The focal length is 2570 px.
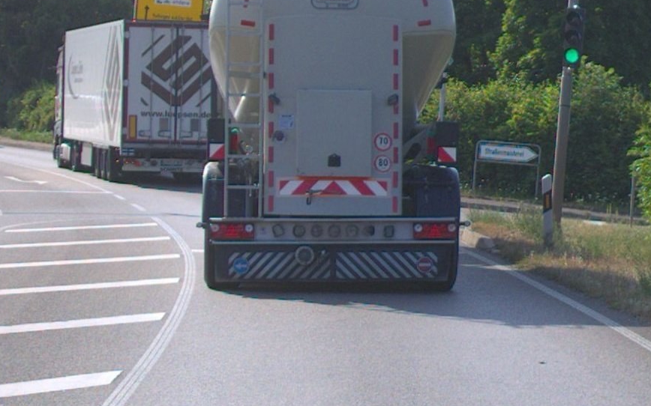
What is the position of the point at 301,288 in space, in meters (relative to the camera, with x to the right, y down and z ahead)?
(-0.24, 0.85, 25.68)

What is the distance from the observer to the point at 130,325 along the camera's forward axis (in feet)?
66.9

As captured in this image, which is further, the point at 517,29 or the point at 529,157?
the point at 517,29

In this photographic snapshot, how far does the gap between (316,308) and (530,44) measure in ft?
142

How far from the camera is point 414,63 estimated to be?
24.6 m

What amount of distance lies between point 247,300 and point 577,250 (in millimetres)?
9449

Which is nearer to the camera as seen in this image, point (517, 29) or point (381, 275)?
point (381, 275)

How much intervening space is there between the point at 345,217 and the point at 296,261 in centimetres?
208

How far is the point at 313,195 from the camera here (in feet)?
81.0

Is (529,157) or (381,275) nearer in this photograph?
(381,275)

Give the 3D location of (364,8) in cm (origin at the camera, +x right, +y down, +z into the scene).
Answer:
(37, -187, 2487)

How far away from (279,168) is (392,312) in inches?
152

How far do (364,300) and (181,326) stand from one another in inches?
145

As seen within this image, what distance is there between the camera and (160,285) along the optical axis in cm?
2574

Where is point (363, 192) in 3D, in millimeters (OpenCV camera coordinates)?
(364, -107, 24631)

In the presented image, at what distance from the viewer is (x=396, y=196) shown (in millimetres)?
24725

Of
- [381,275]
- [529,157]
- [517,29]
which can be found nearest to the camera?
[381,275]

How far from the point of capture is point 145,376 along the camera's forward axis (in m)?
16.4

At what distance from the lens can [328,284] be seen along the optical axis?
25.8 meters

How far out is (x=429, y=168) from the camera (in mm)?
26004

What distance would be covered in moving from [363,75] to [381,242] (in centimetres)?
162

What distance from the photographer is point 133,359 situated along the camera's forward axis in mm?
17568

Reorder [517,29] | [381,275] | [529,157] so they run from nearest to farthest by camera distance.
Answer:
[381,275]
[529,157]
[517,29]
